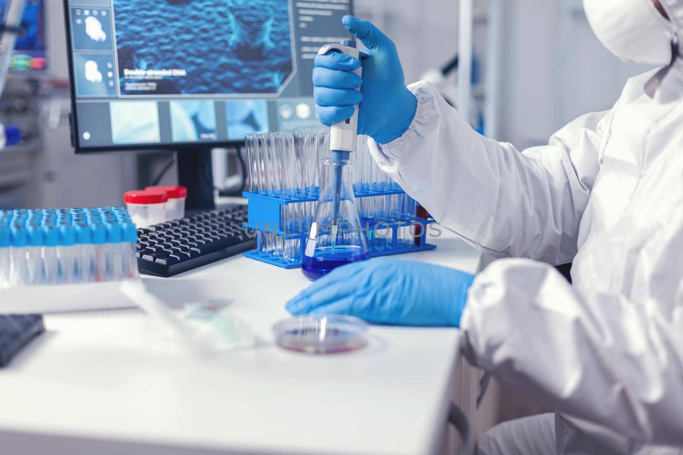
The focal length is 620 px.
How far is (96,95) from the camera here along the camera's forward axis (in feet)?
4.22

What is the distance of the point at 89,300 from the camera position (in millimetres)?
763

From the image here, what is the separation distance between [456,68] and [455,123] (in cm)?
245

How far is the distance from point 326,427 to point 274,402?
2.5 inches

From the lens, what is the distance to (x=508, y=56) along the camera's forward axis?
12.0 feet

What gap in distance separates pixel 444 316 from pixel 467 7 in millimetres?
2103

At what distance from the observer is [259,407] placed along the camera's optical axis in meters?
0.52

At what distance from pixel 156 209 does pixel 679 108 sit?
960 millimetres

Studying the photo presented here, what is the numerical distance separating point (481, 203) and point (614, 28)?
353 mm

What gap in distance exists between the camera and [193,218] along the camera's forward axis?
1.24 metres

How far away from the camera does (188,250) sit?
101 centimetres

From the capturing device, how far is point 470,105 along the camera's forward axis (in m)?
2.99

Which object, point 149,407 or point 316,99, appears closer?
point 149,407

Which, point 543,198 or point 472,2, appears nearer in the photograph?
point 543,198

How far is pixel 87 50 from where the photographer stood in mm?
1264

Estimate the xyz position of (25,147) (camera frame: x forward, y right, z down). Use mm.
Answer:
(3674, -1868, -472)

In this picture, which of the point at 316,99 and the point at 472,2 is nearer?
the point at 316,99

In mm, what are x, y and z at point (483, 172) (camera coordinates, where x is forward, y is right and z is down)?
(1114, 254, -99)

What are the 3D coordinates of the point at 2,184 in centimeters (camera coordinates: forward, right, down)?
(365, -199, -25)

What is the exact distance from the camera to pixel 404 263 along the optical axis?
0.78 m

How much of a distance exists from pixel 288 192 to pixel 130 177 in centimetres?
135

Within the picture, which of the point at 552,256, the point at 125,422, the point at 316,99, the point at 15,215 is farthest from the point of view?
the point at 552,256

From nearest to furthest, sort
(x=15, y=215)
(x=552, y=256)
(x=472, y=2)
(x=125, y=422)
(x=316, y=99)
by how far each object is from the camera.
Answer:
(x=125, y=422), (x=15, y=215), (x=316, y=99), (x=552, y=256), (x=472, y=2)
